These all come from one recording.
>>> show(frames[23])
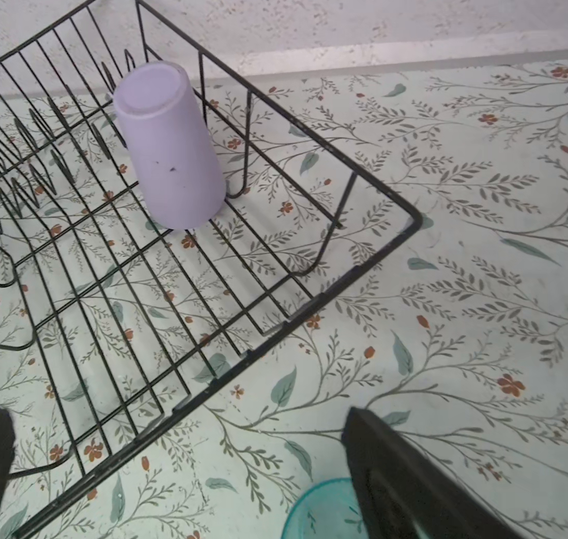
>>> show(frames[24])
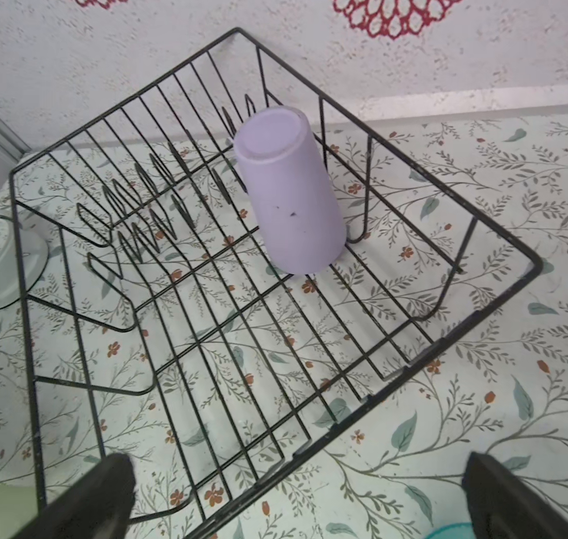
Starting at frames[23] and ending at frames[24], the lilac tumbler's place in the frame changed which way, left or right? right
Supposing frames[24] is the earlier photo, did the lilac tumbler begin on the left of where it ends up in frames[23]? no
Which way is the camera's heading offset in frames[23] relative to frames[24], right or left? right
